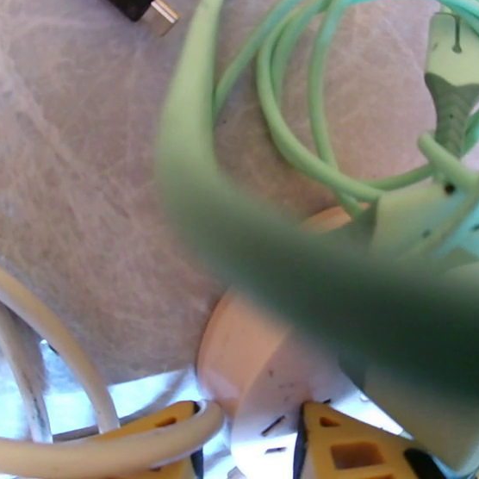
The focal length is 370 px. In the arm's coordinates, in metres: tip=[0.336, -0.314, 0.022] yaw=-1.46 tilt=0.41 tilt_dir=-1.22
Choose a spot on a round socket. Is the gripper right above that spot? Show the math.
Round socket: at (248, 361)
Going straight down, the gripper lands at: (250, 408)
Gap right in the image ≈ -0.003 m
Gap up in the image ≈ 0.022 m
Image right, in the arm's axes = (cos(yaw), sin(yaw)) = (cos(-1.46), sin(-1.46)) = (0.111, -0.994)
Image up, in the arm's axes = (-sin(yaw), cos(yaw)) = (0.994, 0.111)
Move = gap right × image right + gap up × image up = -0.003 × (0.111, -0.994) + 0.022 × (0.994, 0.111) = (0.022, 0.005) m
Goal = tip + move = (0.336, -0.314) + (0.022, 0.005) = (0.358, -0.309) m
Length of the move = √(0.022² + 0.005²) = 0.023 m
Lined up (within 0.02 m)? 0.023 ≥ 0.02, so no
